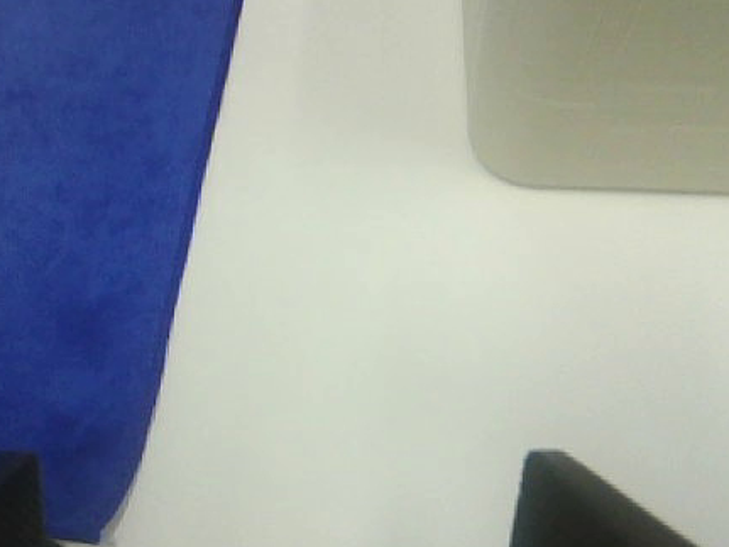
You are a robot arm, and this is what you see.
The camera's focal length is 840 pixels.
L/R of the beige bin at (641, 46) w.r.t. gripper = Right
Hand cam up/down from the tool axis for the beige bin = Up
